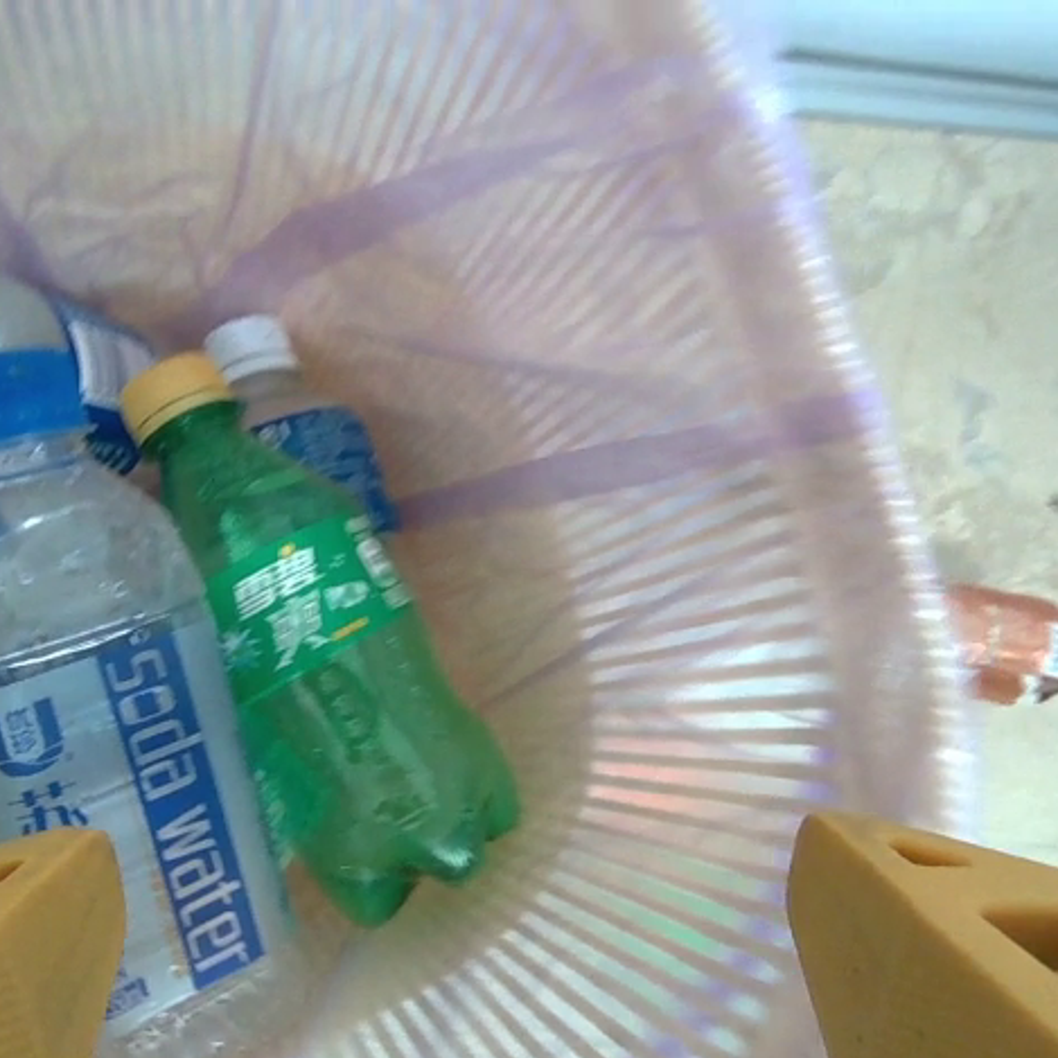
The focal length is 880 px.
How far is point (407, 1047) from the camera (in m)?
0.18
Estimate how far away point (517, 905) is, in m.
0.20
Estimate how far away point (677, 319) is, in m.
0.16
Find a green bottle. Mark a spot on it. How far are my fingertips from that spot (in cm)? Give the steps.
Where the fingertips would meet: at (447, 856), depth ≈ 9.4 cm
Green bottle: at (323, 677), depth ≈ 21.8 cm
Forward = object depth − fingertip depth = 21.8 − 9.4 = 12.4 cm
Right of the fingertips ≈ -3.0 cm
Down from the fingertips ≈ 0.1 cm
Distance = √(forward² + right² + down²) = √(12.4² + (-3.0)² + 0.1²) = 12.8 cm
